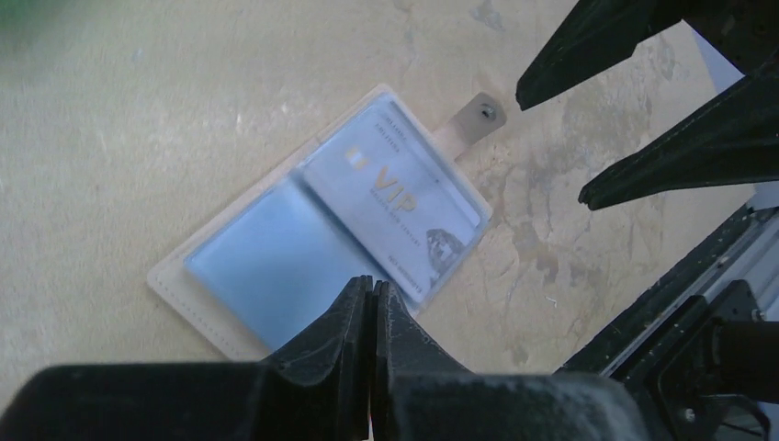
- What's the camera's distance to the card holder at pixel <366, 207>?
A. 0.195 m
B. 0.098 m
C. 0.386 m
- A
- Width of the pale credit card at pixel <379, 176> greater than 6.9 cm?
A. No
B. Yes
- B
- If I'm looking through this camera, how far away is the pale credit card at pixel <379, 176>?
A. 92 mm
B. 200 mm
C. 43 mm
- B
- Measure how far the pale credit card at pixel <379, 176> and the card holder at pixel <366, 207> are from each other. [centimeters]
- 1.7 cm.
